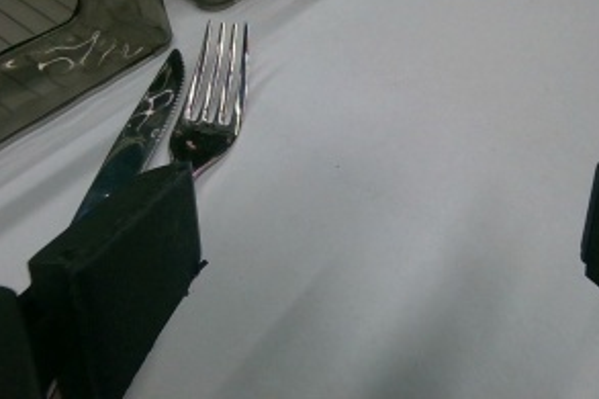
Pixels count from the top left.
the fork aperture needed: 23 mm
